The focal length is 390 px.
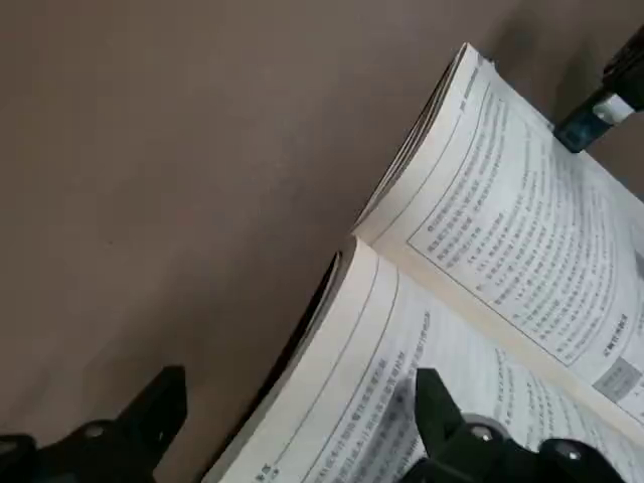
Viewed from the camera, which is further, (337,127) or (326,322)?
(337,127)

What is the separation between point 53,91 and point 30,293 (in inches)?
3.40

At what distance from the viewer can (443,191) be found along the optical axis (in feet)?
0.62

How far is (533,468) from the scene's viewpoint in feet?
0.30

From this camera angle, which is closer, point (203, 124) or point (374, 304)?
point (374, 304)

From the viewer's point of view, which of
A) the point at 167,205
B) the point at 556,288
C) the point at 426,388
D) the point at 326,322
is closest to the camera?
the point at 426,388

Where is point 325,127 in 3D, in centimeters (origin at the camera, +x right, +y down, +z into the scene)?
(0.1, -6.4, 20.8)

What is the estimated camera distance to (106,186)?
0.17m

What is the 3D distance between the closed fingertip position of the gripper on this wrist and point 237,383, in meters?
0.03

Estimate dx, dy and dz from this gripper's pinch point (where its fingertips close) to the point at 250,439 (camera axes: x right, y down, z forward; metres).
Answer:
(-0.017, 0.015, -0.024)

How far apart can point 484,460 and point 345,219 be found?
133 millimetres

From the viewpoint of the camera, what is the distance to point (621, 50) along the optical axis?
256 millimetres

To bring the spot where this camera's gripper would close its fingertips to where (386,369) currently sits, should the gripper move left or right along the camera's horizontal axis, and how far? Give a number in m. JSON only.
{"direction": "right", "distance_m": 0.033}

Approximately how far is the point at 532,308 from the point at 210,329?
0.532 feet

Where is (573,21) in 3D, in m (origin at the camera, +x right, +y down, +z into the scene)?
(0.200, -0.181, 0.310)

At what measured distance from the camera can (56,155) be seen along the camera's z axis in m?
0.16

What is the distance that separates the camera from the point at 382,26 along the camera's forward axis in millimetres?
238

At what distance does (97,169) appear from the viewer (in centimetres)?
16.5

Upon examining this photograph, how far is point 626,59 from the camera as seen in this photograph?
0.24 metres

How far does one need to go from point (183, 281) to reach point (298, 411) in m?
0.07

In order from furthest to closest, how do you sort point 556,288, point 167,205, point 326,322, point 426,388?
point 556,288 → point 167,205 → point 326,322 → point 426,388

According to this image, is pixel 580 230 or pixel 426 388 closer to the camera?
pixel 426 388

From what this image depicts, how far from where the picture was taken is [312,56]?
0.21 meters

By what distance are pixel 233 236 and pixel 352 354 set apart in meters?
0.08

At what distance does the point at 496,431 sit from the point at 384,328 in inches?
2.56

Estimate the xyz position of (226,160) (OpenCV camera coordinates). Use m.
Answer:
(-0.046, -0.041, 0.186)

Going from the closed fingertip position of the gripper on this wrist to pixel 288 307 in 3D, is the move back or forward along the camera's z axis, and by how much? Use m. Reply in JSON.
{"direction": "forward", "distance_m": 0.025}
